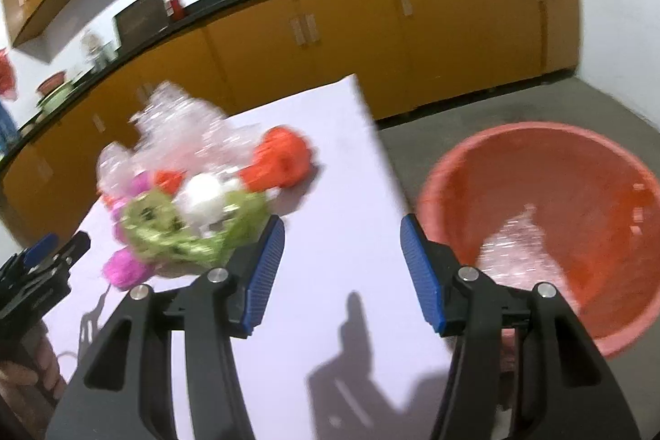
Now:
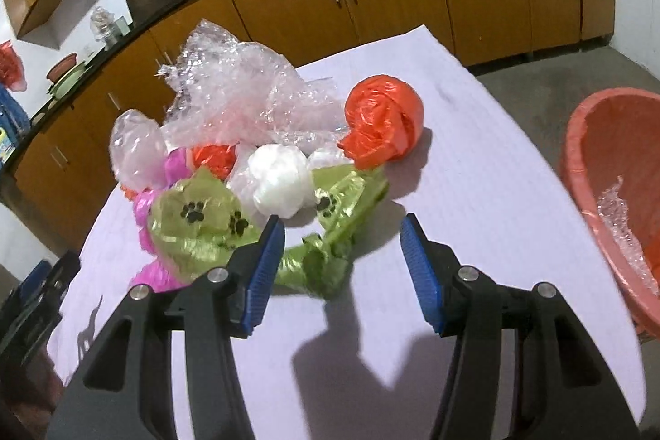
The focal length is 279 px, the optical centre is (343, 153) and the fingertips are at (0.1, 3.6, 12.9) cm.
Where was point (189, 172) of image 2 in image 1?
[150, 188]
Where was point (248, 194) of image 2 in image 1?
[186, 206]
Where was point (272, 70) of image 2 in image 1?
[207, 122]
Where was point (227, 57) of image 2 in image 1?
[177, 111]
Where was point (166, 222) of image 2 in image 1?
[130, 217]
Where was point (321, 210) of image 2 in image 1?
[226, 219]
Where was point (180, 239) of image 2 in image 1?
[138, 229]
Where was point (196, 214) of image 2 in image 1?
[149, 215]
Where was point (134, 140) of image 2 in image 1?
[114, 163]
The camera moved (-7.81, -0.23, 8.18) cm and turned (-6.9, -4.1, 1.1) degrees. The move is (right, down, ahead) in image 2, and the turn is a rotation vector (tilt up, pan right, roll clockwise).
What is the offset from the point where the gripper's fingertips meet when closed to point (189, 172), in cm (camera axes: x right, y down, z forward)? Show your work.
In image 1: (150, 188)
Lens distortion: too large to triangulate
Depth by eye ≈ 19.3 cm
Right of the camera ≈ -11.9 cm
Down from the camera ≈ 1.5 cm
From the fingertips = (right, down, depth) − fingertips = (-11.9, 1.5, 19.3) − (0.1, 3.6, 12.9) = (-12.0, -2.1, 6.4) cm
Is that point where the fingertips would close? no
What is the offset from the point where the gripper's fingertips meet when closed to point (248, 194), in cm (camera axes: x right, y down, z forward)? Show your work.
In image 1: (186, 206)
Lens distortion: too large to triangulate
Depth by eye ≈ 19.1 cm
Right of the camera ≈ -6.8 cm
Down from the camera ≈ 3.0 cm
From the fingertips = (right, down, depth) − fingertips = (-6.8, 3.0, 19.1) − (0.1, 3.6, 12.9) = (-6.9, -0.6, 6.2) cm
Is that point where the fingertips would close? no
